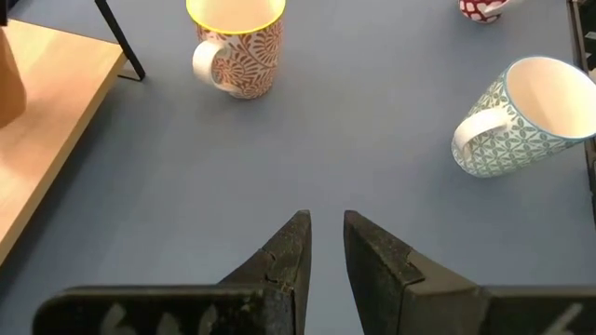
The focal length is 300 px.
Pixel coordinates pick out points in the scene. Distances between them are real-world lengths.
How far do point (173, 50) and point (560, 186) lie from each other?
48.1cm

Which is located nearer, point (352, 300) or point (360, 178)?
point (352, 300)

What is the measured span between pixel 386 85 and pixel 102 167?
33.3 centimetres

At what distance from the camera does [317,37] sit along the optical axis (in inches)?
15.64

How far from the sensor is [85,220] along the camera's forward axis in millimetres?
283

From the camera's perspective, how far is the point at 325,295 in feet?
0.900

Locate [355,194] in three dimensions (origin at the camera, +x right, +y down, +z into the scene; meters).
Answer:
(0.057, 0.025, 0.314)

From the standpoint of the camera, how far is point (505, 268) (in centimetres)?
29.6

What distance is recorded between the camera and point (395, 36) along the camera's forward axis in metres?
0.409

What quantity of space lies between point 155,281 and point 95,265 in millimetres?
56

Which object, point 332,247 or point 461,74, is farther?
point 461,74

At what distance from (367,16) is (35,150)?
41.4 centimetres

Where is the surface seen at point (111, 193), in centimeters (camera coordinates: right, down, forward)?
(-18.6, 2.2, 29.5)

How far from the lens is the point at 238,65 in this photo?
0.286 m

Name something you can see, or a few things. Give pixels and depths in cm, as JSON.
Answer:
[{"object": "teal-patterned mug", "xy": [521, 117], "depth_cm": 23.7}, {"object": "red-patterned mug", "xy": [237, 42], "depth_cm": 25.8}]

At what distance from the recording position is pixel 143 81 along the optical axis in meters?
0.350

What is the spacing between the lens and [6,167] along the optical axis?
25.7 cm
